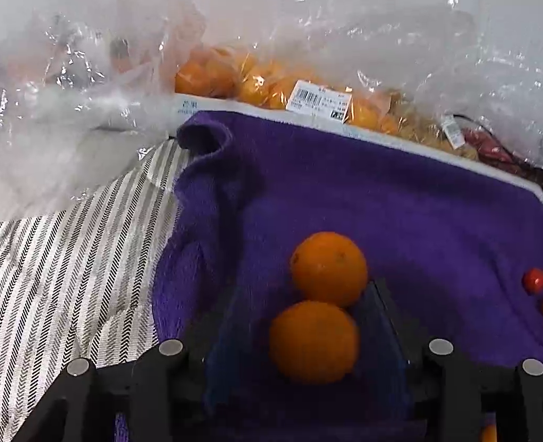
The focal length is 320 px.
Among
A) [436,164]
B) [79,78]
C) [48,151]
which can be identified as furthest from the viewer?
[436,164]

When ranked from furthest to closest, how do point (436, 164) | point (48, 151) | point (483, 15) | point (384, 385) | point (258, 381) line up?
1. point (483, 15)
2. point (436, 164)
3. point (48, 151)
4. point (258, 381)
5. point (384, 385)

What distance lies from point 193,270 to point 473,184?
257mm

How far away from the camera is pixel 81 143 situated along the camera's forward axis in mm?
222

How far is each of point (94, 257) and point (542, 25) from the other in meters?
0.616

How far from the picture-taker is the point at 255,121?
0.735 ft

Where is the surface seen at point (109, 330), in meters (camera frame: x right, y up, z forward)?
(-0.082, -0.055, 0.142)

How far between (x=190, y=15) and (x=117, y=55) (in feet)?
0.294

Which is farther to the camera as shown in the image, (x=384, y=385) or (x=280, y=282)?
(x=280, y=282)

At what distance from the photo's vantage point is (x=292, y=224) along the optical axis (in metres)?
0.209

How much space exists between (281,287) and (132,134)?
17.1 centimetres

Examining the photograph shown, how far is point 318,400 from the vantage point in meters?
0.134

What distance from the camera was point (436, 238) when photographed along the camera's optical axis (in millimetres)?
228

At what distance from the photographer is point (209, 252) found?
0.146 meters

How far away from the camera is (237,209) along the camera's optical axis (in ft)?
0.653

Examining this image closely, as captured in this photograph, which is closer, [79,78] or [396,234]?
[79,78]

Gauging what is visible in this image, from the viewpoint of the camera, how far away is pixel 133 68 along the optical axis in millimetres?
193

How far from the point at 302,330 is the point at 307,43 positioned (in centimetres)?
29.5

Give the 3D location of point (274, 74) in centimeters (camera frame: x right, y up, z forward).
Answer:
(0.1, 14.6, 30.1)

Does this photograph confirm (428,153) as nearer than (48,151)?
No

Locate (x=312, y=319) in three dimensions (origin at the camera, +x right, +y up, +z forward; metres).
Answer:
(0.017, -0.042, 0.133)

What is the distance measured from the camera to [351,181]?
244 mm

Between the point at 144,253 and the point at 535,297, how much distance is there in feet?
0.972
